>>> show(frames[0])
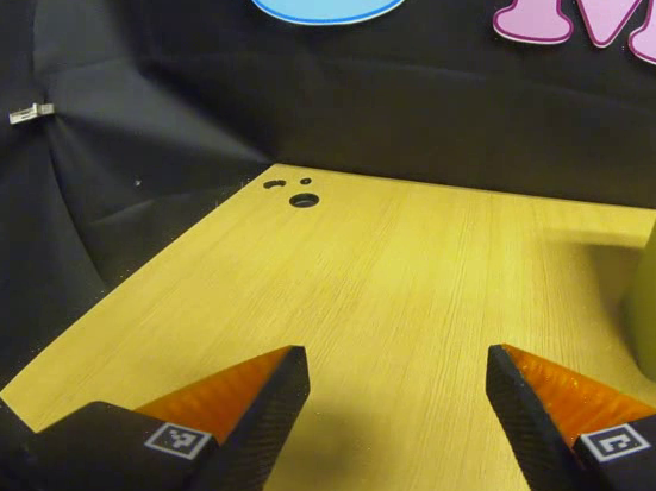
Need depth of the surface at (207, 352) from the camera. The surface at (207, 352) sits about 40.0 centimeters away.
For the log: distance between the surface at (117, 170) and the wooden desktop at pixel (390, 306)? Best guess: 65.5 centimeters.
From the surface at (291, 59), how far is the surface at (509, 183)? It comes to 46.0 centimeters.
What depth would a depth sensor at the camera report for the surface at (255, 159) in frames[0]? That's 80.7 centimeters.
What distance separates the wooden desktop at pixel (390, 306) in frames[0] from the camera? 45.7 centimeters or so.
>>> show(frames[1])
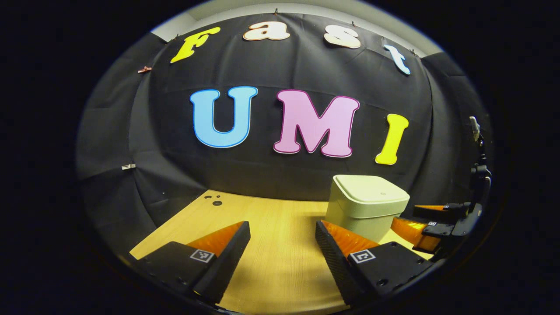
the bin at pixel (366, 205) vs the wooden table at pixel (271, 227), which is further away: The wooden table, I'd say.
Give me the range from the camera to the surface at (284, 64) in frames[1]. It's about 47.6 centimeters away.
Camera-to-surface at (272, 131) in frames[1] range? I'd estimate 59.1 centimeters.
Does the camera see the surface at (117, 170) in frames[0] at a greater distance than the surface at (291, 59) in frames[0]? yep
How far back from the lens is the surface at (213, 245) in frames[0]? Roughly 58.6 centimeters from the viewpoint.
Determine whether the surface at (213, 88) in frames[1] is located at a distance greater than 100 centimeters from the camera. nope
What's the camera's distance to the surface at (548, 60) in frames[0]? Depth: 42.2 centimeters.
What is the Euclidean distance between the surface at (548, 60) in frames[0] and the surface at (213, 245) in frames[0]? Roughly 60.2 centimeters in a straight line.
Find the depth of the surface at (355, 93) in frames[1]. 49.6 centimeters.
